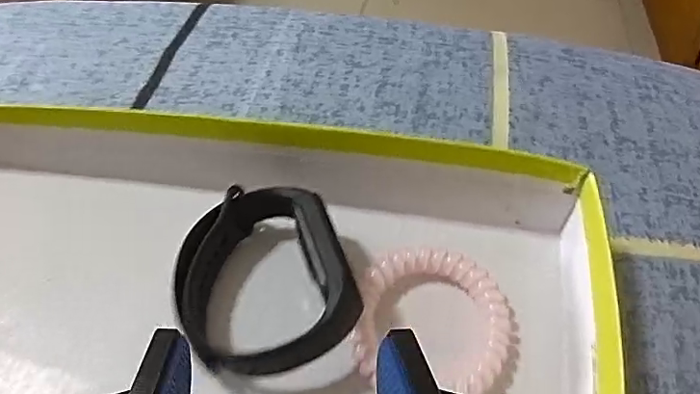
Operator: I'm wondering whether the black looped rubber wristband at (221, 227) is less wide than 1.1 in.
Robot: no
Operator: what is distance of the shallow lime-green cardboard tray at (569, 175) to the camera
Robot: Maybe 6.9 in.
